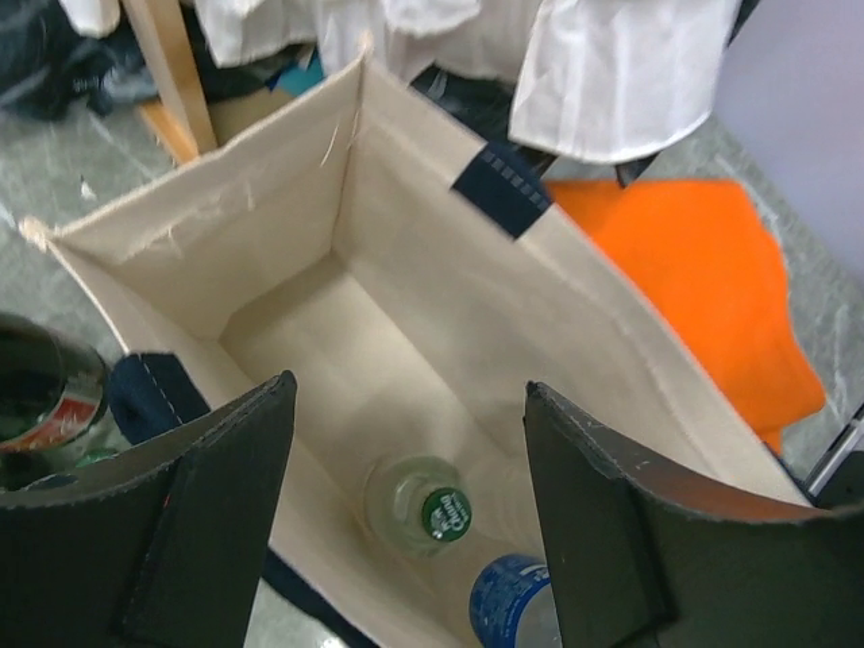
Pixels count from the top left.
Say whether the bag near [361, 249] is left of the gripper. Yes
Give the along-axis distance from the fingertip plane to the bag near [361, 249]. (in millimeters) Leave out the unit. 218
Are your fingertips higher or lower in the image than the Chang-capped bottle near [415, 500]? Higher
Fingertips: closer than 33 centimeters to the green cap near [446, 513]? Yes
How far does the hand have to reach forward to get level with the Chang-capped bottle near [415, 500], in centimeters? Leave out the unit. 2.7
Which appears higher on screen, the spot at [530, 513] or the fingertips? The fingertips
